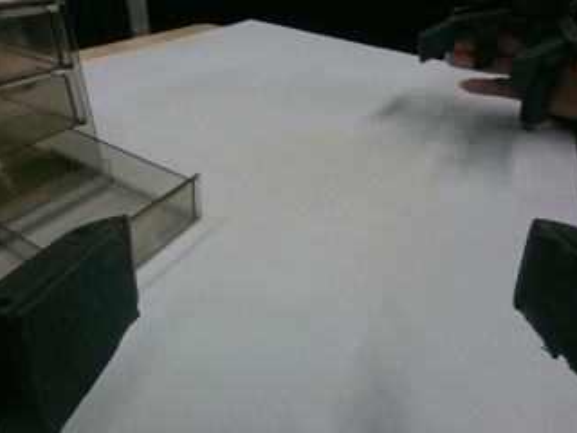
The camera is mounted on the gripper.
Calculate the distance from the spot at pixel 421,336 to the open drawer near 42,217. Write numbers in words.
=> two hundred thirteen millimetres
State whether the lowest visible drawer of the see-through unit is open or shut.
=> Open
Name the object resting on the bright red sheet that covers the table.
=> The sheet is white, not red.
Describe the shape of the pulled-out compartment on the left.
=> It is a shallow rectangular box with straight sides.
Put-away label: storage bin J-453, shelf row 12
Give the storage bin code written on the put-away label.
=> The storage bin code is J-453.
